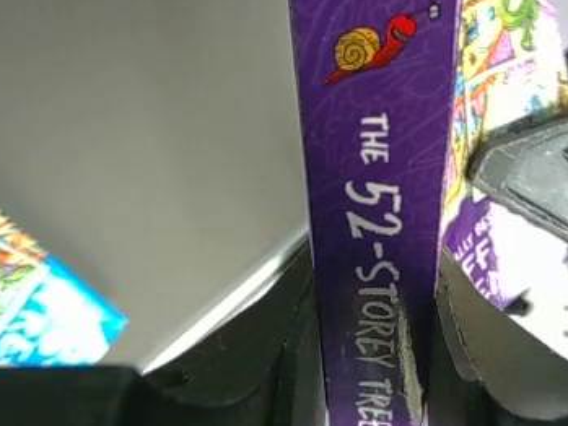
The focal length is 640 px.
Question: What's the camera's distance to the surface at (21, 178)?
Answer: Roughly 0.309 meters from the viewpoint.

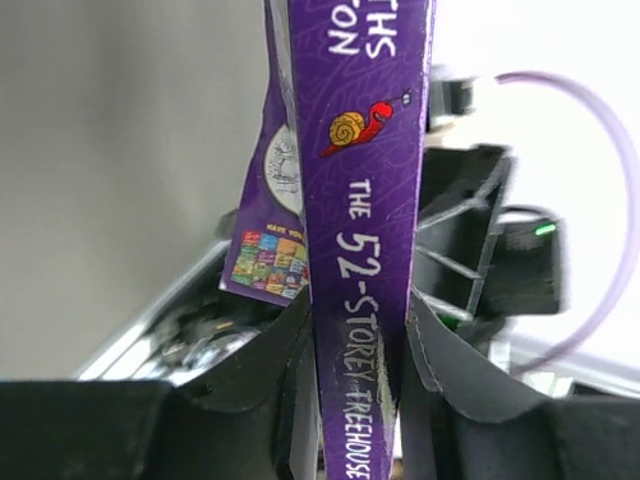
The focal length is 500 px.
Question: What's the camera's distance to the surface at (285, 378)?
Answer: Roughly 0.083 meters from the viewpoint.

